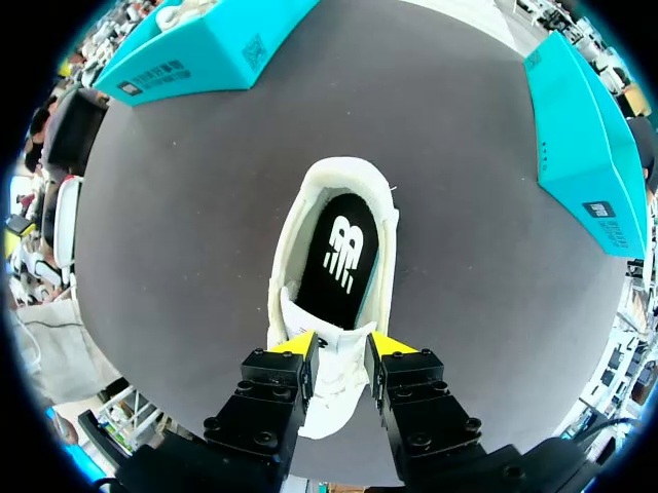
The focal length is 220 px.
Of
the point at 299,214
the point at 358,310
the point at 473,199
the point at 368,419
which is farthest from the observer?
the point at 368,419

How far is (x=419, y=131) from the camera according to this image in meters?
0.204

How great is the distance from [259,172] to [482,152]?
26.3 centimetres

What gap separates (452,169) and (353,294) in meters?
0.173

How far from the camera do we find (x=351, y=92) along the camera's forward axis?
20.2 cm

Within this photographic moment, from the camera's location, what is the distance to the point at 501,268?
0.701ft

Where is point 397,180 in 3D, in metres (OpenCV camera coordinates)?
(0.056, -0.075, 0.210)

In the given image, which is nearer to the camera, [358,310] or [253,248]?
[358,310]

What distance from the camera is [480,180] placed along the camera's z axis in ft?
0.675

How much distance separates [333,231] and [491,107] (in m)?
0.283

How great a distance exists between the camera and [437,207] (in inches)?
8.30

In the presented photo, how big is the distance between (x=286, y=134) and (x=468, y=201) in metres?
0.216

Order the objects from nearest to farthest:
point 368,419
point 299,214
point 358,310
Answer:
point 299,214, point 358,310, point 368,419

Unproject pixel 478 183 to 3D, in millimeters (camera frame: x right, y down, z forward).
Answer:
(156, -81, 206)

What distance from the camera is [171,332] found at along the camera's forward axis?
0.767ft

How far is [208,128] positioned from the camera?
0.209 metres

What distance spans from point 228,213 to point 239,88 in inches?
6.83

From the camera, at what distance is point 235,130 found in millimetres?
209

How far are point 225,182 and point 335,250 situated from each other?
0.156 metres

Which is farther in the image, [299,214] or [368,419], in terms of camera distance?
[368,419]

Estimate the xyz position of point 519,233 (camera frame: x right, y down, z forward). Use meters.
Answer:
(0.226, -0.025, 0.209)

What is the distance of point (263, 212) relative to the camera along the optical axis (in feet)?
0.709

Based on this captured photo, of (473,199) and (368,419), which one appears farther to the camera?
(368,419)
